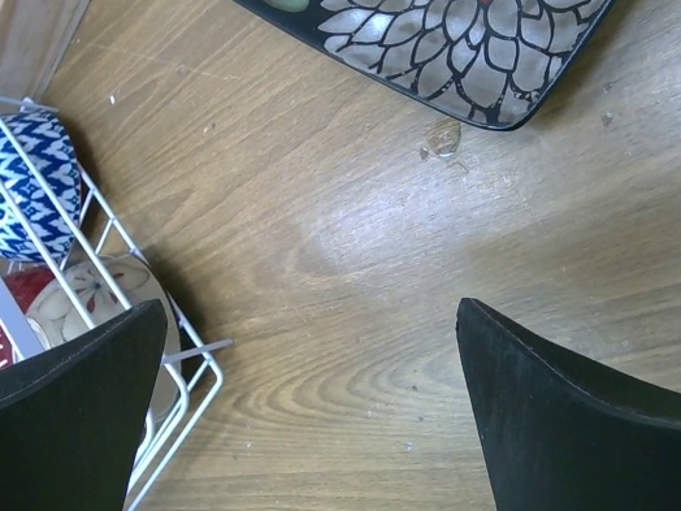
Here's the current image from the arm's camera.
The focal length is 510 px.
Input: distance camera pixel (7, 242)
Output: ~34 cm.
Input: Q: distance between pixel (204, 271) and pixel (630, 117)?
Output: ~24 cm.
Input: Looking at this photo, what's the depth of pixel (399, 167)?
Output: ~23 cm.
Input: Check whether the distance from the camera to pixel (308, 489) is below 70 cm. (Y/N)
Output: Y.
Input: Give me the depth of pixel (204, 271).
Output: ~31 cm.
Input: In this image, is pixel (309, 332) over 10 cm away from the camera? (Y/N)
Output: Y.
